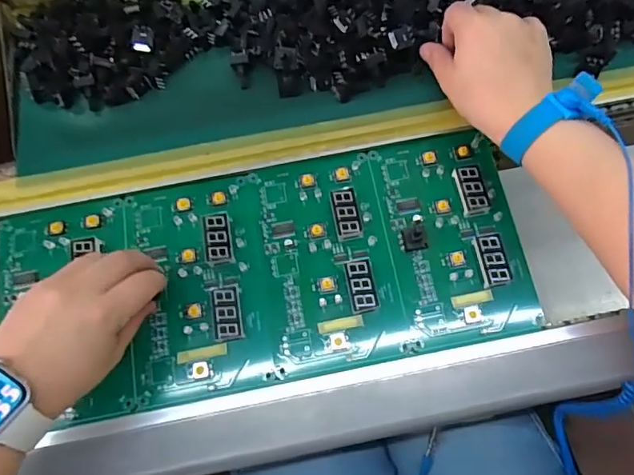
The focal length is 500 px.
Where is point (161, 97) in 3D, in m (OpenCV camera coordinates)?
(-0.134, -0.121, 0.442)

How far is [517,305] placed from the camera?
36.8 cm

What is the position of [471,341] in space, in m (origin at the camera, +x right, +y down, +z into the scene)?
(0.114, 0.077, 0.365)

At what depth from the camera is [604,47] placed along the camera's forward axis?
40.1 cm

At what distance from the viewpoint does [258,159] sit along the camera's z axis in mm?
415

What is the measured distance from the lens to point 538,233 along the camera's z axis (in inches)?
19.41

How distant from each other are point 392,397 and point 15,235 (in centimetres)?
32.2

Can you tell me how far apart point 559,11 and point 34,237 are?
0.468 m

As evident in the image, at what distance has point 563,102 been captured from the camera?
32.0 cm

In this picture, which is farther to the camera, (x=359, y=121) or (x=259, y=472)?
(x=259, y=472)

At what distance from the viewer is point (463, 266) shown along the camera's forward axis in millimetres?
380

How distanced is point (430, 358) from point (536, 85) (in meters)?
0.205

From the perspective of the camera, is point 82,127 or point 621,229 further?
point 82,127

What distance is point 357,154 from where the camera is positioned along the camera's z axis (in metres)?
0.415

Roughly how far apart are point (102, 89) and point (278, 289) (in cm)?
22.5

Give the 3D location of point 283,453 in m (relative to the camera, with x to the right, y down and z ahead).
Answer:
(-0.022, 0.147, 0.342)

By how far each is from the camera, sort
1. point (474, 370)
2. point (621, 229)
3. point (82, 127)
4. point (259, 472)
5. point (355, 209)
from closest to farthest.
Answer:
point (621, 229)
point (474, 370)
point (355, 209)
point (82, 127)
point (259, 472)

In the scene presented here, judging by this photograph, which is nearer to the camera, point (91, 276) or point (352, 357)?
point (91, 276)

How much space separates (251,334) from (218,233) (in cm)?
8.2

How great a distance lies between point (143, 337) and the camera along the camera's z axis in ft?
1.246

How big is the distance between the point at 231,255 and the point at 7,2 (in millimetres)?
313

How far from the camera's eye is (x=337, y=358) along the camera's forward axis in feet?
1.199

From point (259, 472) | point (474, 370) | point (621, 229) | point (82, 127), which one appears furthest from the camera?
point (259, 472)
